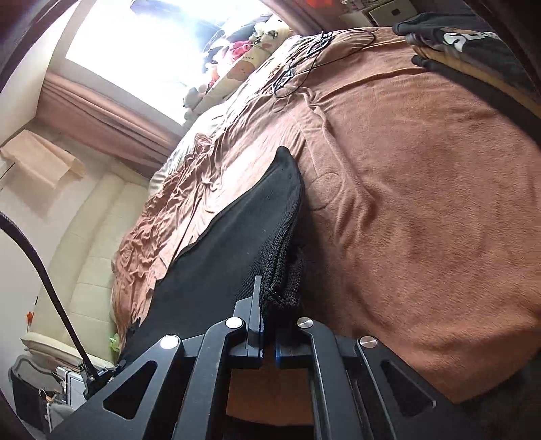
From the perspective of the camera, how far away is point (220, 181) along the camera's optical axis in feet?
1.804

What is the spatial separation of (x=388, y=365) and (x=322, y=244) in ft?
0.511

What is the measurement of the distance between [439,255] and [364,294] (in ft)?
0.217

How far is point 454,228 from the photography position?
10.9cm

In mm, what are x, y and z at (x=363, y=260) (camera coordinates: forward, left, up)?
(165, -78, -24)

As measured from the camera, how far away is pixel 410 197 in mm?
150

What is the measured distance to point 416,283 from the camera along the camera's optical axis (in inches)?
4.73

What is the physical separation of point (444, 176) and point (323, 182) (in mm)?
140

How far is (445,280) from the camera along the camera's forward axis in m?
0.103

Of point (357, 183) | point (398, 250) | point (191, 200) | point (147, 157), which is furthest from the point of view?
point (147, 157)

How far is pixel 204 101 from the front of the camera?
55.10 inches

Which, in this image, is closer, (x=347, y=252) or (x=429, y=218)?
(x=429, y=218)

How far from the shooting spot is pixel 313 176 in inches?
10.20

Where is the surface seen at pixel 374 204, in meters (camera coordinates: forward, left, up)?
(0.180, -0.095, 0.025)

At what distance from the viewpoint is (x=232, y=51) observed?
4.038ft

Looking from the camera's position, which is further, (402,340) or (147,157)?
(147,157)

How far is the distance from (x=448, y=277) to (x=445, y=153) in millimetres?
107

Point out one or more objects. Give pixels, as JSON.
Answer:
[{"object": "padded headboard", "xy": [85, 271]}]
